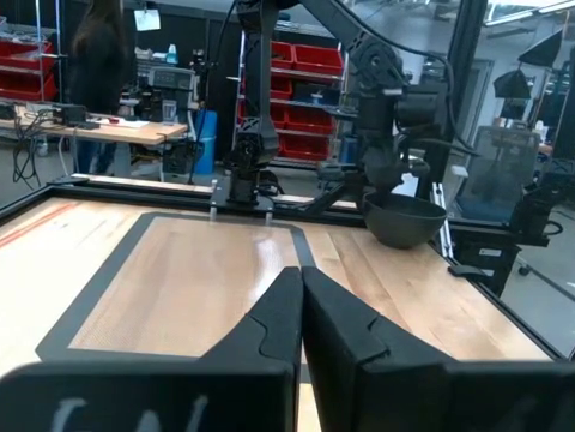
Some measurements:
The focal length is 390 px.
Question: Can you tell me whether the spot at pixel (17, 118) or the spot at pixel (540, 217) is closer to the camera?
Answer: The spot at pixel (540, 217)

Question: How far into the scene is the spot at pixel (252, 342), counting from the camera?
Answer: About 6.4 centimeters

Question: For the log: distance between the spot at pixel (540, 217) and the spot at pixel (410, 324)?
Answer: About 52.0 centimeters

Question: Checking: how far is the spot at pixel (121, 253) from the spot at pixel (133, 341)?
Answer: About 20.5 centimeters

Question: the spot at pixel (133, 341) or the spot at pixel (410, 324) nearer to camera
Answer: The spot at pixel (133, 341)

